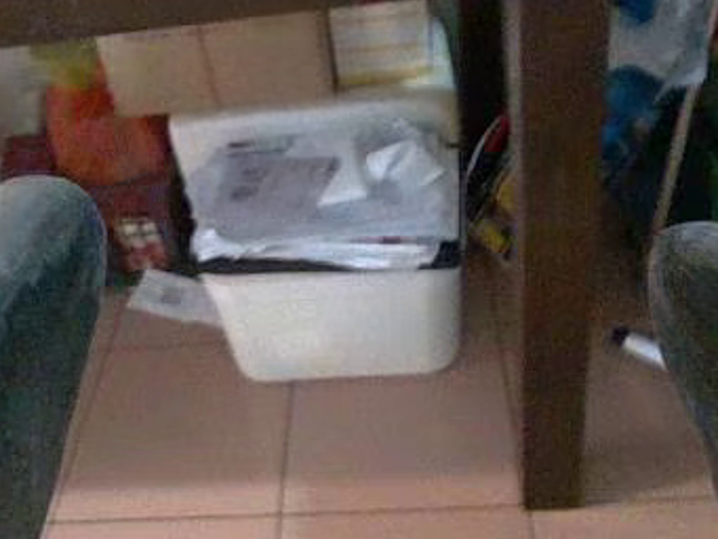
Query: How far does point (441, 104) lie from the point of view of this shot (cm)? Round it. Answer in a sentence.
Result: The estimated depth of point (441, 104) from the camera is 110 cm.
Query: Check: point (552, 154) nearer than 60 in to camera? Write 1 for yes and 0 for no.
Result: 1
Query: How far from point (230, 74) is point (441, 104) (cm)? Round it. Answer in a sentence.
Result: distance from point (441, 104) to point (230, 74) is roughly 28 cm
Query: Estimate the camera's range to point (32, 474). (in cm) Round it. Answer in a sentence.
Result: Looking through the camera, point (32, 474) is about 8 cm away.
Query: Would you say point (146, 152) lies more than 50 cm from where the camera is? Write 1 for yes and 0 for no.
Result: 1
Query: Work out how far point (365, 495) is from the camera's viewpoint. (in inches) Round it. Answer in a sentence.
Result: Along the camera's viewing axis, point (365, 495) is 41 in out.
